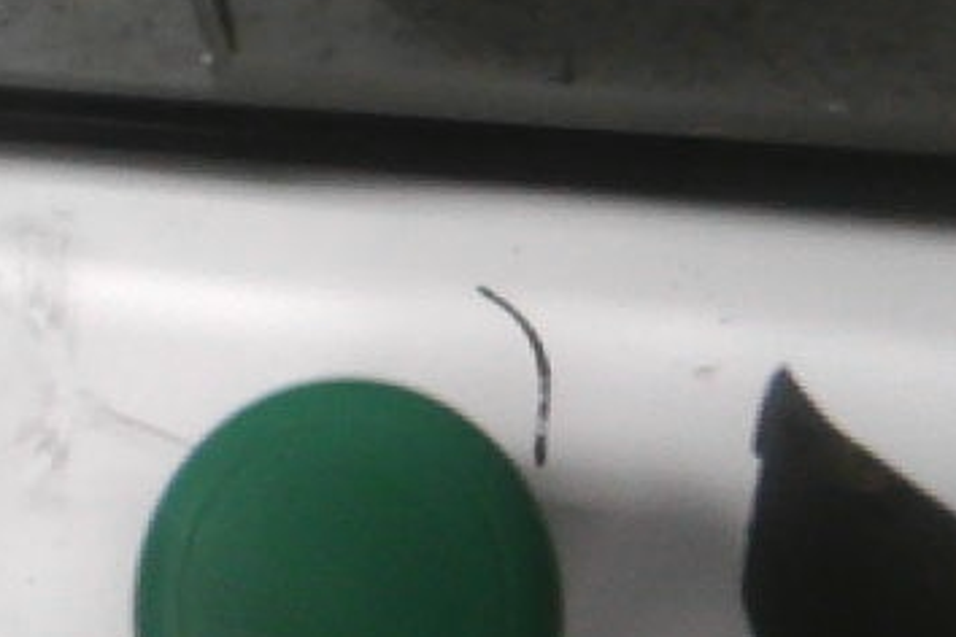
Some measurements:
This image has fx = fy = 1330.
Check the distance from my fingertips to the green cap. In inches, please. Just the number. 0.3
